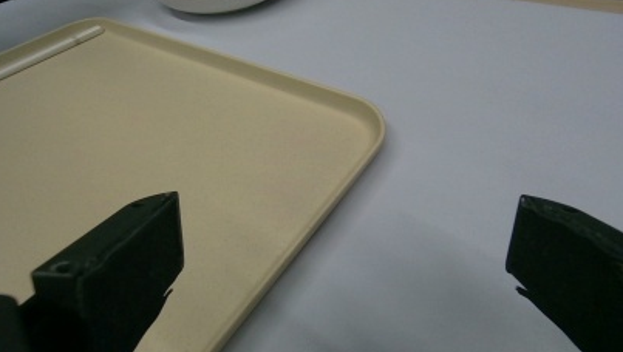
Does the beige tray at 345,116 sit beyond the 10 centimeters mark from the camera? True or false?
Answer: True
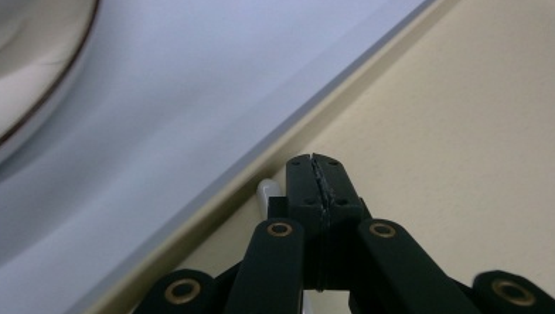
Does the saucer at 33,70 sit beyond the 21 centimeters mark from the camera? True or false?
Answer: False
